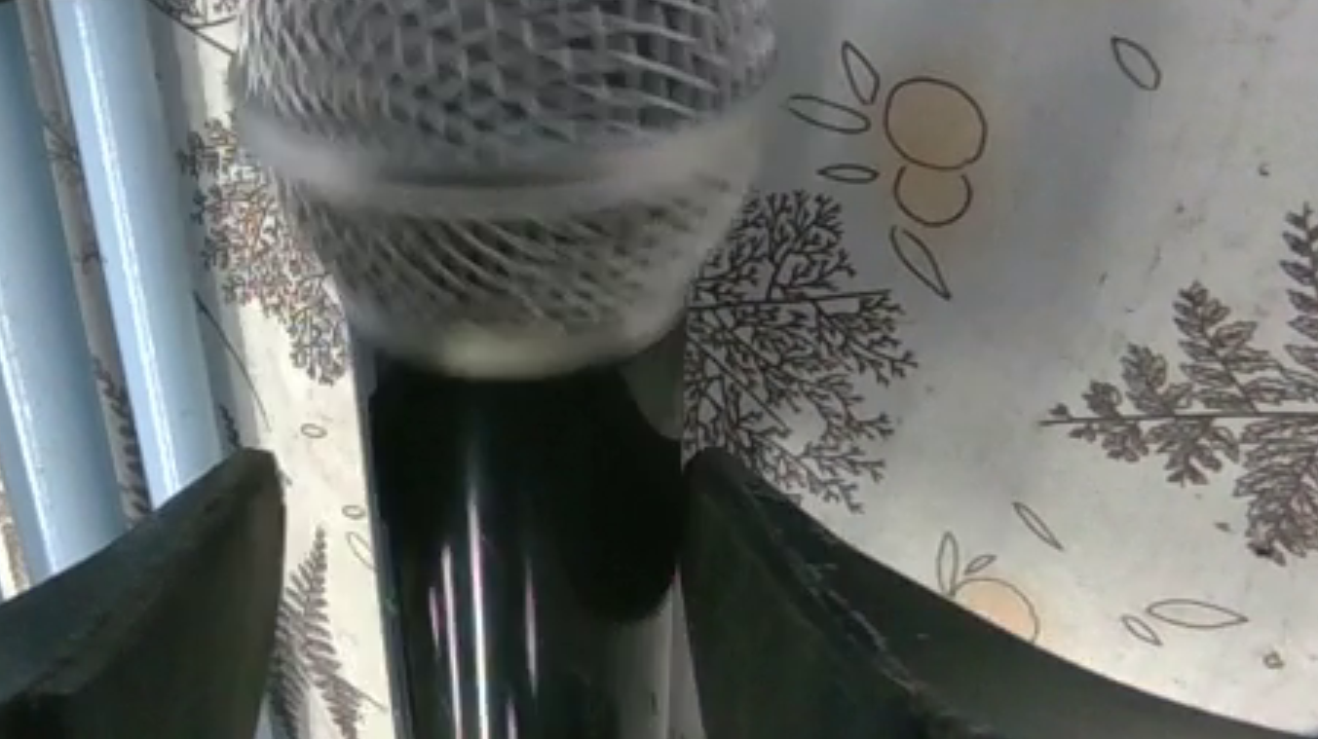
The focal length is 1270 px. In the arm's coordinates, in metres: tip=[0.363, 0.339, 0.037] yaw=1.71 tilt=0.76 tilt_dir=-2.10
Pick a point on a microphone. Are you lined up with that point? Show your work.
Microphone: at (504, 71)
Spot straight below the gripper: (478, 476)
Error right in the picture ≈ 0.016 m
Error up in the picture ≈ 0.053 m
Picture right, in the arm's axes = (cos(yaw), sin(yaw)) = (cos(1.71), sin(1.71)) = (-0.139, 0.990)
Picture up, in the arm's axes = (-sin(yaw), cos(yaw)) = (-0.990, -0.139)
Move = error right * picture right + error up * picture up = 0.016 * (-0.139, 0.990) + 0.053 * (-0.990, -0.139) = (-0.055, 0.008) m
New position = tip + move = (0.363, 0.339) + (-0.055, 0.008) = (0.308, 0.347) m
Distance to move = sqrt((-0.055)^2 + 0.008^2) = 0.056 m
Lined up (within 0.02 m)? 0.056 >= 0.02, so no
